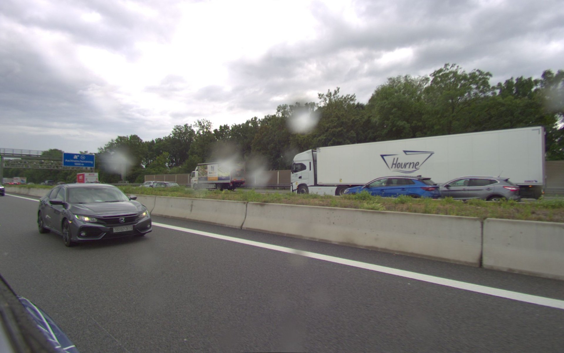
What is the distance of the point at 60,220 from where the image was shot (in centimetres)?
833

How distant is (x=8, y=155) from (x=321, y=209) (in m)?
85.9

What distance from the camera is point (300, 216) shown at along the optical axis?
755 centimetres

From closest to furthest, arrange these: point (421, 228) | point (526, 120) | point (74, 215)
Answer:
point (421, 228), point (74, 215), point (526, 120)

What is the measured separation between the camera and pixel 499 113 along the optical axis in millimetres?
31635

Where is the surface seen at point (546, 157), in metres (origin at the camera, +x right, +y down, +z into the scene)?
(13.24, -0.87, 14.42)

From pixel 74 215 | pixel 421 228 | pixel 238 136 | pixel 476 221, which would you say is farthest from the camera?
pixel 238 136

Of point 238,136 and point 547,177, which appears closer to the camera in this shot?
point 547,177

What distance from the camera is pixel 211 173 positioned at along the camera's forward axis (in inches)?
1595

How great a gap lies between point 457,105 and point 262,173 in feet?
89.9

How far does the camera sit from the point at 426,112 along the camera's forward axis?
33.3 m

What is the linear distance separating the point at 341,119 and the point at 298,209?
3362cm

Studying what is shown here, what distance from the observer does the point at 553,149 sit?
14.2 metres

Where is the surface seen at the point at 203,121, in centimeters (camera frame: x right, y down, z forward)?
(-1802, -1257, 7100)

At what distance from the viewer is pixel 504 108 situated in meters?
33.6

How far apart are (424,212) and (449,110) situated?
32.1 metres

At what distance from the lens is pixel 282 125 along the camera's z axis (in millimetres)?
50782

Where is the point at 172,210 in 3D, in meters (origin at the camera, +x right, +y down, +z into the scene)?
(-4.20, 1.34, 11.74)

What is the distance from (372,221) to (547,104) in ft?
109

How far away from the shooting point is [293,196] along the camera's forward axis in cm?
1220

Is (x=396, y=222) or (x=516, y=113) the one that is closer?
(x=396, y=222)

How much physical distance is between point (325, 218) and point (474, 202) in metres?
4.60

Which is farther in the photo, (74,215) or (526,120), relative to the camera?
(526,120)
